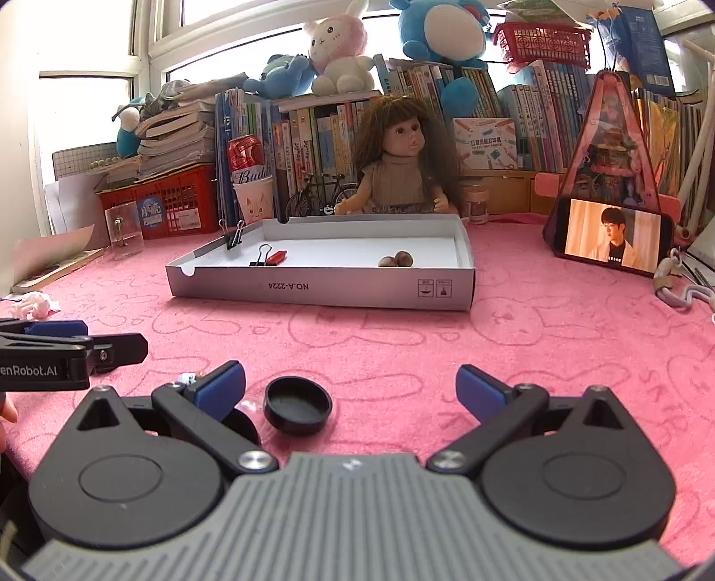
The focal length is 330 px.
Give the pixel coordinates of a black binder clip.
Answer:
(262, 259)

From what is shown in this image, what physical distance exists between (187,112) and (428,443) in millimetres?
729

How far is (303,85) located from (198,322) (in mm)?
613

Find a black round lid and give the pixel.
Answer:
[297, 405]

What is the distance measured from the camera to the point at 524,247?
15.82 inches

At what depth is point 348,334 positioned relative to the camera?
0.239m

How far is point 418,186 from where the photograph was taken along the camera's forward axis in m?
0.506

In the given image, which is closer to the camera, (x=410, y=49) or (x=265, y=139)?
(x=410, y=49)

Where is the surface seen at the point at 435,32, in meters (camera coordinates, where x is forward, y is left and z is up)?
(0.502, -0.161, 0.496)

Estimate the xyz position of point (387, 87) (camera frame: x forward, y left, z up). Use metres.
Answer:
(0.566, -0.065, 0.384)

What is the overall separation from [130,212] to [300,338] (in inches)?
21.05

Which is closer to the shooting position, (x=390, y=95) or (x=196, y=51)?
(x=390, y=95)

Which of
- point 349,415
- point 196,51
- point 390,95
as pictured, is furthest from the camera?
point 196,51

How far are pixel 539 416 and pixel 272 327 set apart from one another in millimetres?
211

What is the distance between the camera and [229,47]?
723 mm

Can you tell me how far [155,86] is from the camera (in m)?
0.794

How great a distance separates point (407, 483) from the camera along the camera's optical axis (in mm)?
49

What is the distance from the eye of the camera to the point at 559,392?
155 millimetres

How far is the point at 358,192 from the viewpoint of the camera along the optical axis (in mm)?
543
